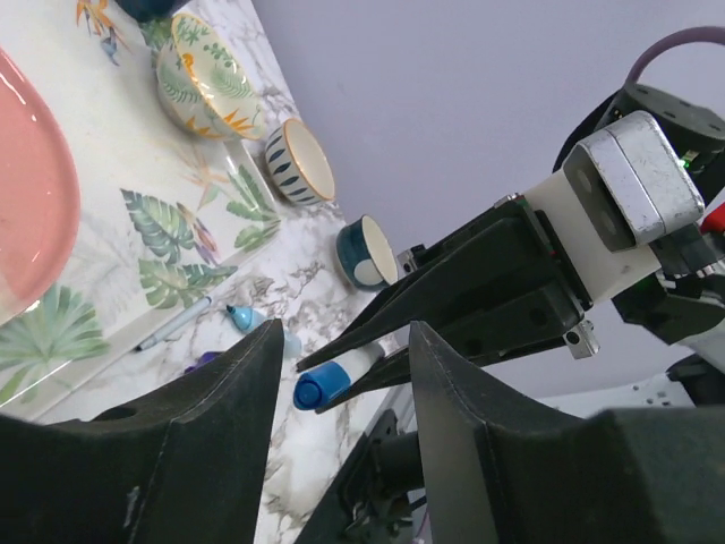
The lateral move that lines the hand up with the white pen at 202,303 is 123 millimetres to the left.
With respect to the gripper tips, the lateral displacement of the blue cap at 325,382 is 8 millimetres to the left.
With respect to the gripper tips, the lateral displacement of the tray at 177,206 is 151 millimetres to the left.
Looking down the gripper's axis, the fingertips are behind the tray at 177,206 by 201 millimetres.
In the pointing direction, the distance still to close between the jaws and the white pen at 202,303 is 128 millimetres.
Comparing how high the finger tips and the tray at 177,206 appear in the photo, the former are lower.
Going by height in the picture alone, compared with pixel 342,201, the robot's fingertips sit lower.
